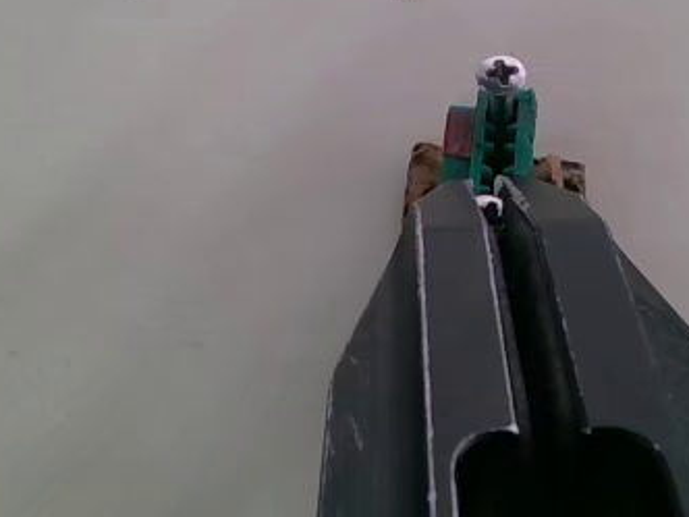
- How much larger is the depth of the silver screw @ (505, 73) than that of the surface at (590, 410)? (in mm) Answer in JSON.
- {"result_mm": 49}
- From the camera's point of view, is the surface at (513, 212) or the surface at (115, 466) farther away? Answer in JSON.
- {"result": "surface at (115, 466)"}
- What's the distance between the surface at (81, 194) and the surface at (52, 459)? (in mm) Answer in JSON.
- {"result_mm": 41}
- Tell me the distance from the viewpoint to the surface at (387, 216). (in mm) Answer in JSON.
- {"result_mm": 121}
